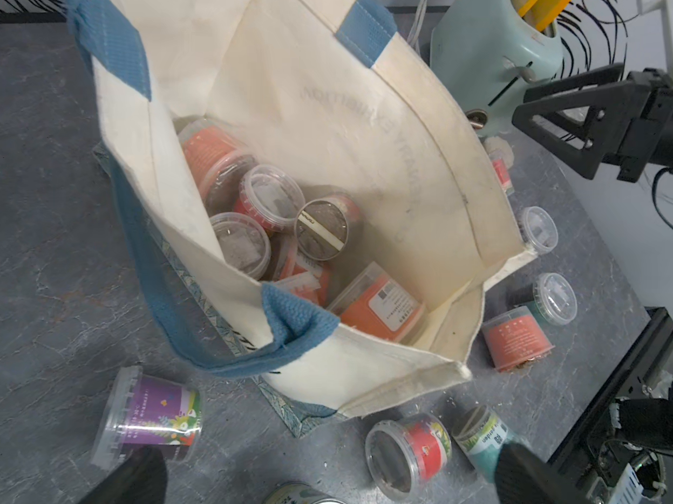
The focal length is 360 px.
(1) If the image were rotated a full 360 degrees, which side would the blue fabric handle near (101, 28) be on, left or right?
Solution: left
(2) If a wipe transition reveals the image starting from the right edge, is the gripper revealed before or after the blue fabric handle?
Solution: before
